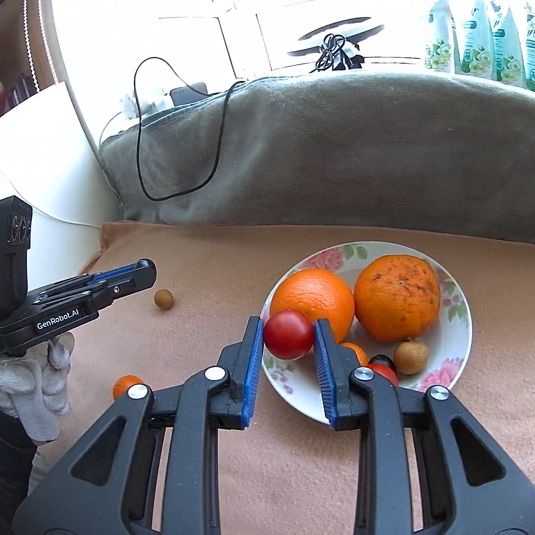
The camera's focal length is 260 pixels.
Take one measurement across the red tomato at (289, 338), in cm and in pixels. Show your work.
Physical size ≈ 2.4 cm
Edges: (289, 310), (289, 360)
Size in pixels = 360 − 310 = 50 px
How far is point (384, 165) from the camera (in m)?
0.23
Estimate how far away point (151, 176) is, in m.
0.35
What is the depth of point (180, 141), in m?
0.28
